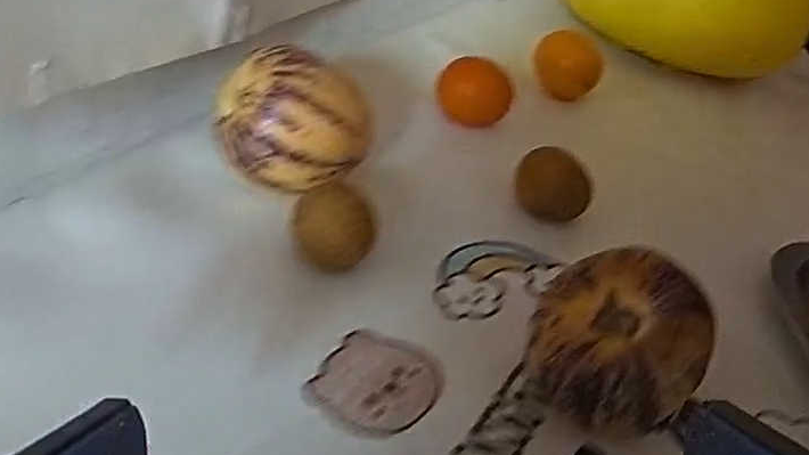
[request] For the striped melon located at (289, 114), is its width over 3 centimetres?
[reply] yes
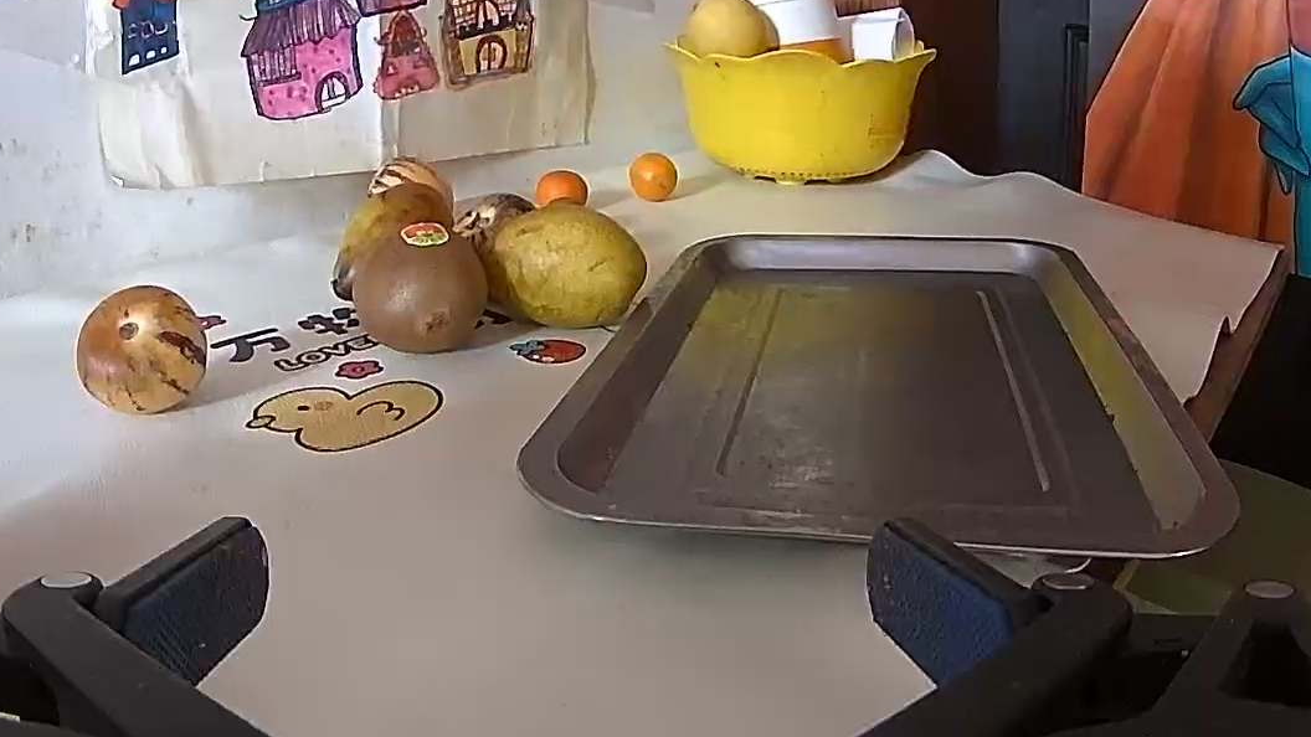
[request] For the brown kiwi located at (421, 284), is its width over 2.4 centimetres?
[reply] yes
